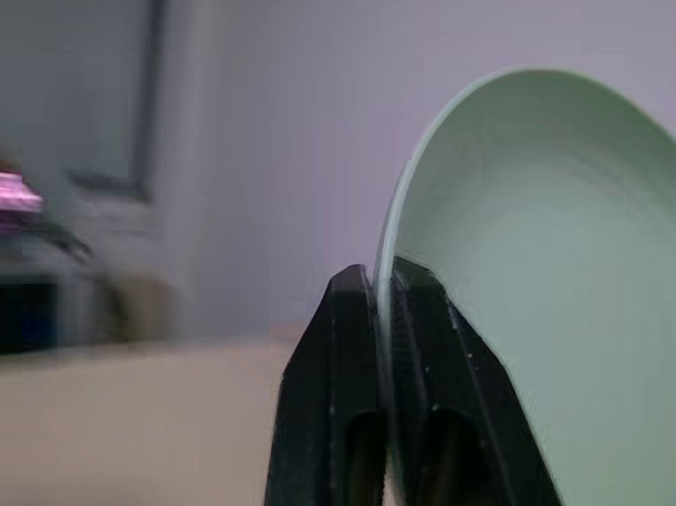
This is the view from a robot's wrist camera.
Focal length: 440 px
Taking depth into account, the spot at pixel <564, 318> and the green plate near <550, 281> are 0.5 inches apart.
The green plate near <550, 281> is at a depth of 5.4 inches.
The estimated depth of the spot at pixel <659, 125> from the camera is 5.9 inches.
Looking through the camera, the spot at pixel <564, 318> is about 5.3 inches away.
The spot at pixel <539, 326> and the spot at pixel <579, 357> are 0.7 inches apart.
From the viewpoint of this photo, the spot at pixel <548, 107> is 5.3 inches away.
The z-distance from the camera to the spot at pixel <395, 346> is 2.9 inches.
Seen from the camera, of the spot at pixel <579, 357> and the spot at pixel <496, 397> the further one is the spot at pixel <579, 357>.
